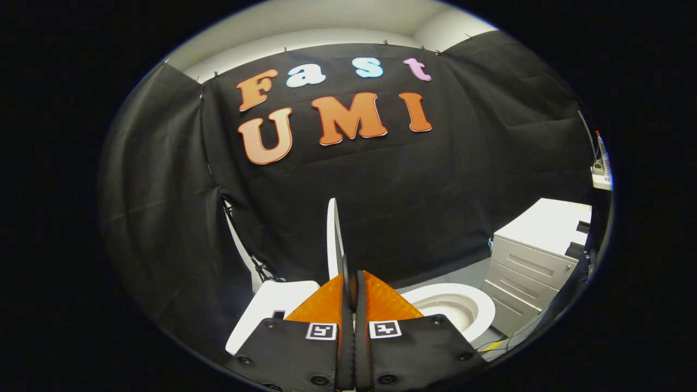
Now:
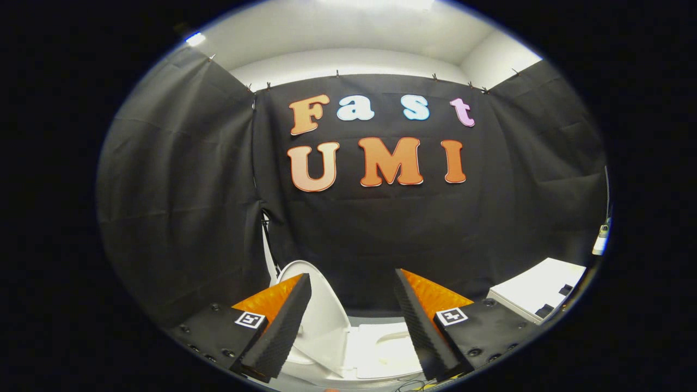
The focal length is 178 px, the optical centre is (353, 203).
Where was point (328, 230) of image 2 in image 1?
[295, 202]
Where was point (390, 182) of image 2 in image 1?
[351, 137]
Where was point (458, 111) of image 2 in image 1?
[412, 69]
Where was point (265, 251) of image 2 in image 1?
[235, 242]
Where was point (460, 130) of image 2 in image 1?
[418, 85]
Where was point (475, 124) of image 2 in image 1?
[431, 79]
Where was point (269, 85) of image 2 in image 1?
[216, 73]
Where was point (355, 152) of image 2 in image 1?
[309, 114]
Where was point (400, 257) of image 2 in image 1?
[381, 218]
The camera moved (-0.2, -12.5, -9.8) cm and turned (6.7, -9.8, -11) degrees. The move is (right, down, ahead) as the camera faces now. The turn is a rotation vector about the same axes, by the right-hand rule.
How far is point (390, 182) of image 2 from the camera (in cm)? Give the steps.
Match in image 1: (351, 137)
Lens distortion: too large to triangulate
Depth ~ 96.6 cm
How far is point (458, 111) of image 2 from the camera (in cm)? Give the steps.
Match in image 1: (412, 69)
Lens distortion: too large to triangulate
Depth ~ 93.7 cm
